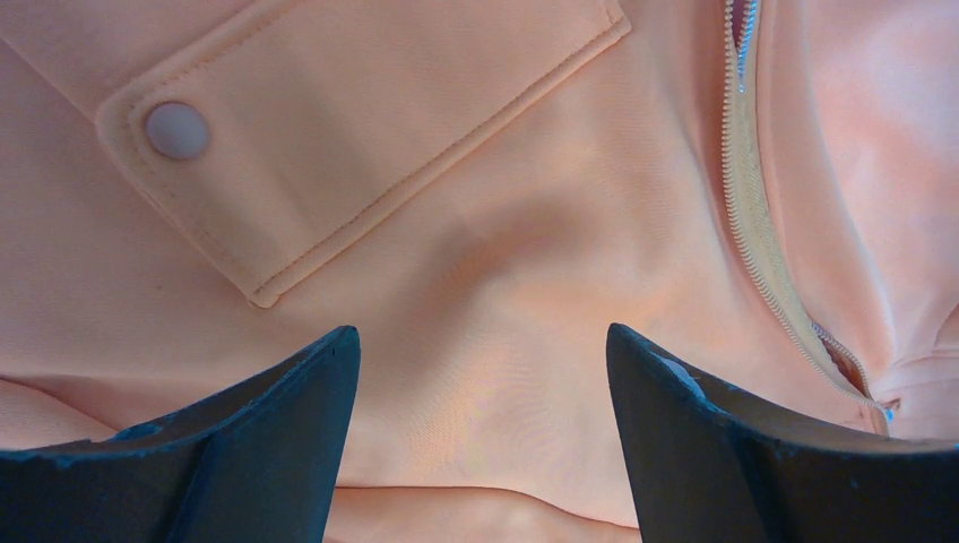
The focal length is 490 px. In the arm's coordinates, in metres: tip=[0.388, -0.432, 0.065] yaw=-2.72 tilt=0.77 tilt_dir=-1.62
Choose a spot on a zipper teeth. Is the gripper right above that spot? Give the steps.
Zipper teeth: pixel (737, 53)
Where the gripper would land: (445, 306)
Gap right in the picture: about 0.116 m
Gap up in the picture: about 0.093 m
Picture right, in the arm's axes = (cos(yaw), sin(yaw)) = (cos(-2.72), sin(-2.72)) = (-0.912, -0.409)
Picture up, in the arm's axes = (-sin(yaw), cos(yaw)) = (0.409, -0.912)
Move = gap right * picture right + gap up * picture up = 0.116 * (-0.912, -0.409) + 0.093 * (0.409, -0.912) = (-0.068, -0.132) m
Target = tip + move = (0.388, -0.432) + (-0.068, -0.132) = (0.320, -0.564) m
Distance to move = sqrt((-0.068)^2 + (-0.132)^2) = 0.148 m
Lined up (within 0.02 m)? 0.148 >= 0.02, so no
